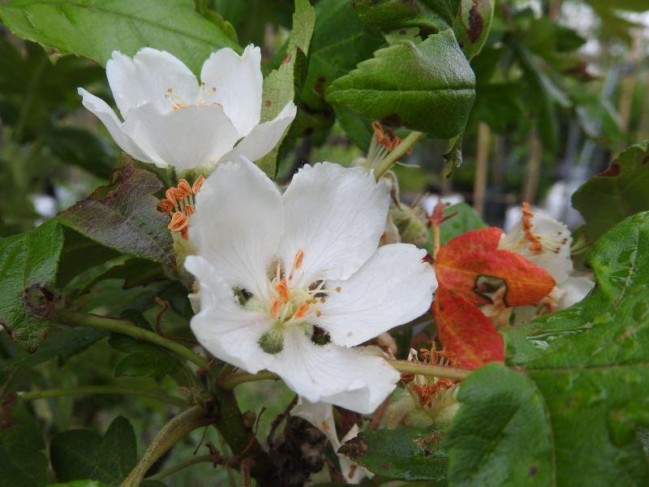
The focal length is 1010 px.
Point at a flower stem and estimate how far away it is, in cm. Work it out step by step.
Position in the image: (102, 390)
Edges: (19, 392), (186, 402)
Apparent size = √((186 − 19)² + (402 − 392)²) = 167 px
Physical size ≈ 3.1 cm
Depth = focal length × physical size / apparent size = 1010 × 3.1 / 167 = 18.7 cm
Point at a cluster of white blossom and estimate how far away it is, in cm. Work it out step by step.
Position in the image: (273, 237)
Edges: (143, 49), (384, 399)
Apparent size = √((384 − 143)² + (399 − 49)²) = 425 px
Physical size ≈ 6.7 cm
Depth = focal length × physical size / apparent size = 1010 × 6.7 / 425 = 15.9 cm
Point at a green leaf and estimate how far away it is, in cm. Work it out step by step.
Position in the image: (414, 91)
Edges: (328, 88), (474, 84)
Apparent size = √((474 − 328)² + (88 − 84)²) = 146 px
Physical size ≈ 2.3 cm
Depth = focal length × physical size / apparent size = 1010 × 2.3 / 146 = 15.9 cm
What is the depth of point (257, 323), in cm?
16.0
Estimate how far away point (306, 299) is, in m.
0.164
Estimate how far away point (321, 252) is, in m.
0.165
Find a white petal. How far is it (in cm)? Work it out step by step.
Position in the image: (238, 224)
Edges: (233, 162), (244, 287)
Apparent size = √((244 − 233)² + (287 − 162)²) = 125 px
Physical size ≈ 1.9 cm
Depth = focal length × physical size / apparent size = 1010 × 1.9 / 125 = 15.4 cm
